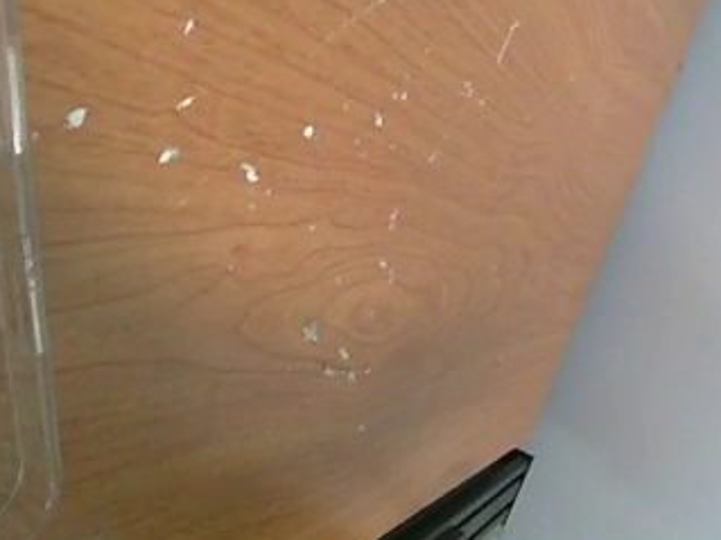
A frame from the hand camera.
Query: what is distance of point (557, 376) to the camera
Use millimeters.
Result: ~794 mm
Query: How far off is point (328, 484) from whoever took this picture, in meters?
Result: ~0.357 m
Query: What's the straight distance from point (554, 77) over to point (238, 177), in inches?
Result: ~9.8 in
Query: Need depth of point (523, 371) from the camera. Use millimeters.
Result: ~631 mm
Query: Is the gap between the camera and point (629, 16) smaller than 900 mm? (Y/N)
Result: Y
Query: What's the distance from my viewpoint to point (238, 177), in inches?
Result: ~8.6 in
